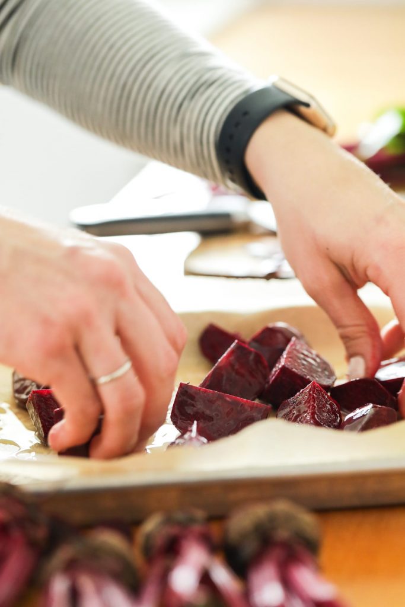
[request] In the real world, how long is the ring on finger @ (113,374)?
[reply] about 1.7 centimetres
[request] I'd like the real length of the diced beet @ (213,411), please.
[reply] about 4.5 centimetres
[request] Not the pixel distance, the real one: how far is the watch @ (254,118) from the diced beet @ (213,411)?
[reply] about 18.9 centimetres
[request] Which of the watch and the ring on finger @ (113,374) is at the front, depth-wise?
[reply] the ring on finger
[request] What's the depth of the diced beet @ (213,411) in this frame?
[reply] about 55.3 centimetres
